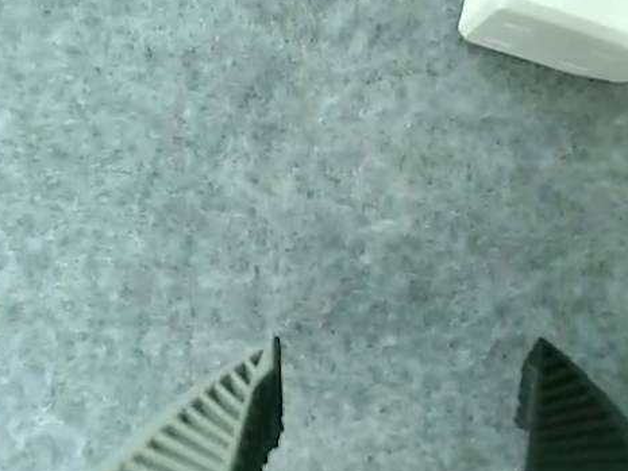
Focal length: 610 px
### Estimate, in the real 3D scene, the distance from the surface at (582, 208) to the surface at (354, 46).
7.5 cm

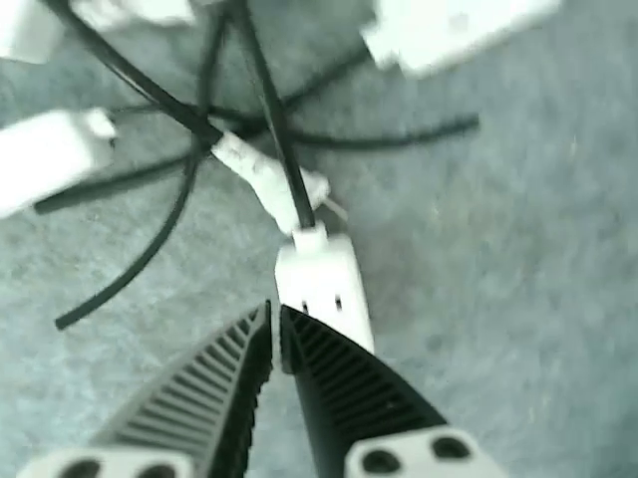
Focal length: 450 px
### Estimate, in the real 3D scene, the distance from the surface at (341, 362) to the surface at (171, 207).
10.0 cm

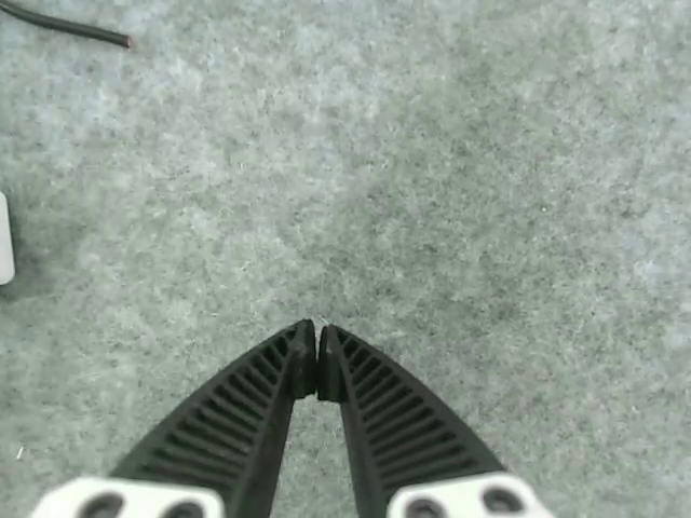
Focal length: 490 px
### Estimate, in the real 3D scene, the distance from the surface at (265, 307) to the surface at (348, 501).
6.7 cm

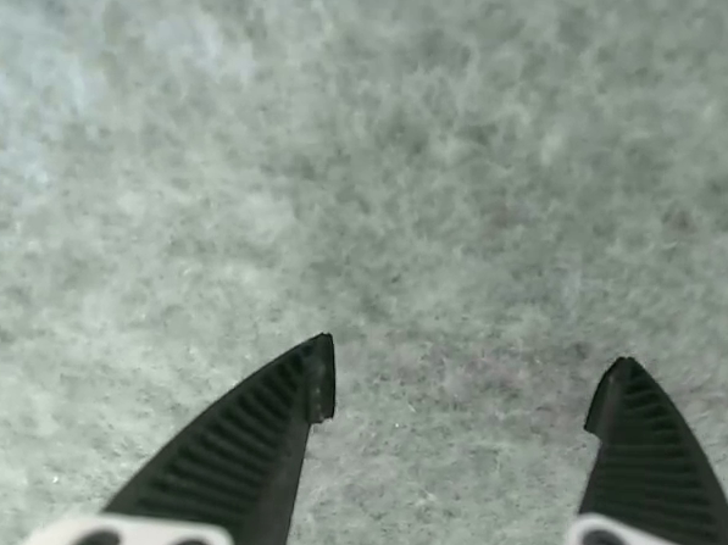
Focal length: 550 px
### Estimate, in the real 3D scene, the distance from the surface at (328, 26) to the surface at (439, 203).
3.9 cm

